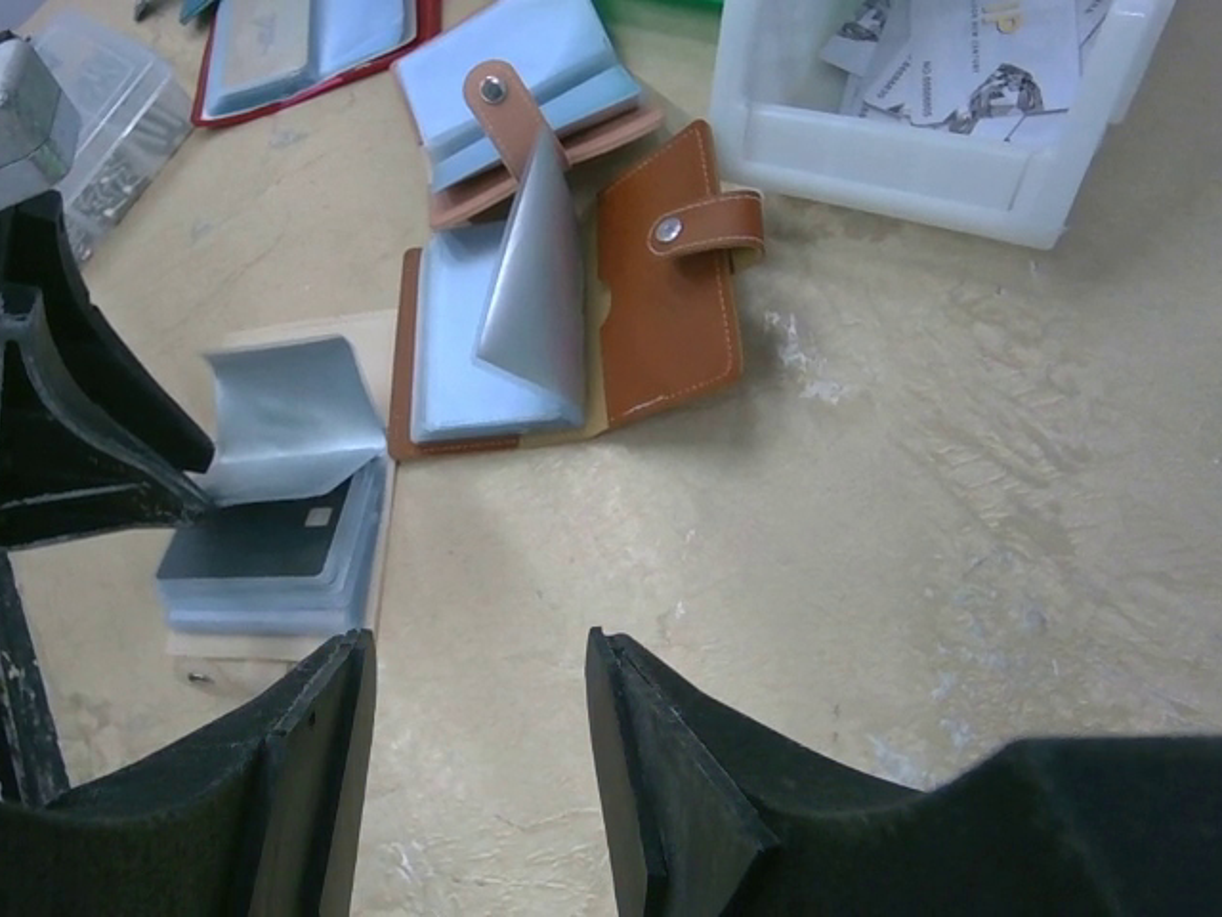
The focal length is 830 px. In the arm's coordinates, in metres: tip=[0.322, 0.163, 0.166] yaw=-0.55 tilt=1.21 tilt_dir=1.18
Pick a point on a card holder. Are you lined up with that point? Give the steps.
Card holder: pixel (671, 224)
Where the gripper would land, going straight down: (657, 759)
Gap right in the image ~ 0.034 m
Gap up in the image ~ 0.167 m
Image right, in the arm's axes = (cos(yaw), sin(yaw)) = (cos(-0.55), sin(-0.55)) = (0.853, -0.523)
Image up, in the arm's axes = (-sin(yaw), cos(yaw)) = (0.523, 0.853)
Move = gap right * image right + gap up * image up = 0.034 * (0.853, -0.523) + 0.167 * (0.523, 0.853) = (0.116, 0.125) m
New position = tip + move = (0.322, 0.163) + (0.116, 0.125) = (0.438, 0.288) m
Distance to move = sqrt(0.116**2 + 0.125**2) = 0.171 m
Lined up (within 0.02 m)? 0.171 >= 0.02, so no
